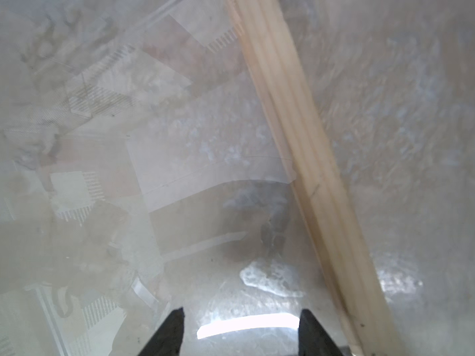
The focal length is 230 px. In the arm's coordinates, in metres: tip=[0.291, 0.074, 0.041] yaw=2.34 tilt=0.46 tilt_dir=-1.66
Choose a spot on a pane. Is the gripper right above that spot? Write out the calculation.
Pane: pixel (111, 203)
Spot straight below the gripper: (254, 293)
Offset right in the picture: about -0.090 m
Offset up in the picture: about 0.041 m
Picture right, in the arm's axes = (cos(yaw), sin(yaw)) = (cos(2.34), sin(2.34)) = (-0.696, 0.718)
Picture up, in the arm's axes = (-sin(yaw), cos(yaw)) = (-0.718, -0.696)
Move = offset right * picture right + offset up * picture up = -0.090 * (-0.696, 0.718) + 0.041 * (-0.718, -0.696) = (0.033, -0.093) m
Target = tip + move = (0.291, 0.074) + (0.033, -0.093) = (0.324, -0.019) m
Length of the move = sqrt(0.033^2 + (-0.093)^2) = 0.099 m
Lined up (within 0.02 m)? 0.099 >= 0.02, so no
